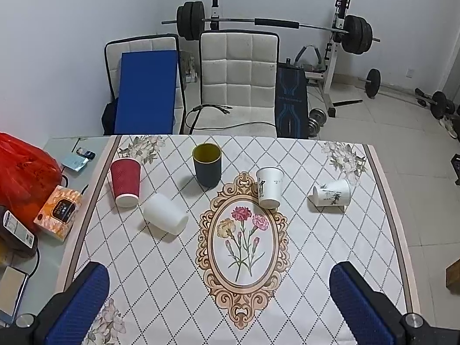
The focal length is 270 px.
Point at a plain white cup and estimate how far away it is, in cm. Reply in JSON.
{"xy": [161, 211], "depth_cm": 59.3}
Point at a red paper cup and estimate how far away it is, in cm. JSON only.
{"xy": [125, 170], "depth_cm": 66.3}
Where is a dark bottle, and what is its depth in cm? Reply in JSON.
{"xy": [1, 223], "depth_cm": 46.6}
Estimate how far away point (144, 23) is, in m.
1.66
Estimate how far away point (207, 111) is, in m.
1.39
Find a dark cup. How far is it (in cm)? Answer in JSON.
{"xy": [205, 154], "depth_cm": 67.4}
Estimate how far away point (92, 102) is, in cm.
118.0
